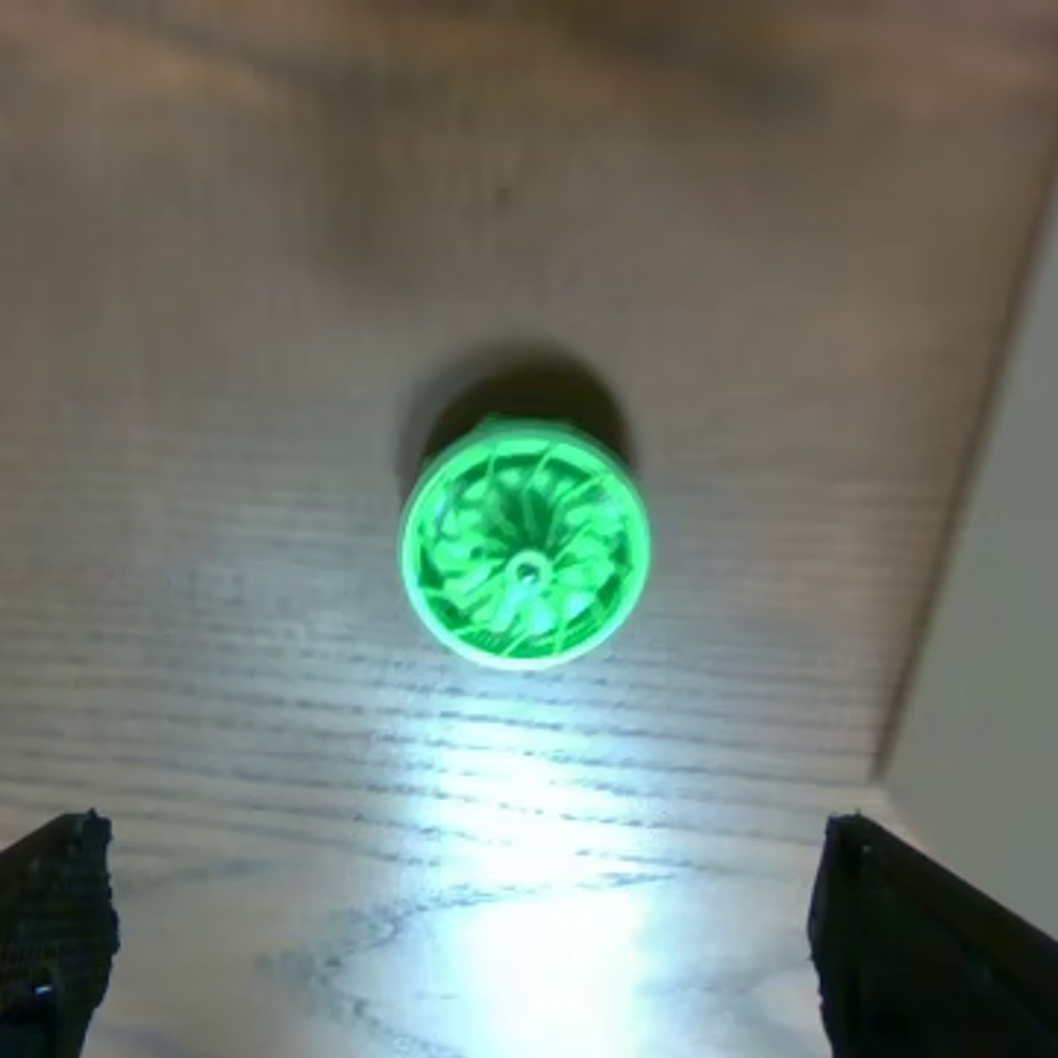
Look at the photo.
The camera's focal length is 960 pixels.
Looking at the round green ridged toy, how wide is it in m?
Close to 0.050 m.

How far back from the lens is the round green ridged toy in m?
About 0.193 m from the camera.

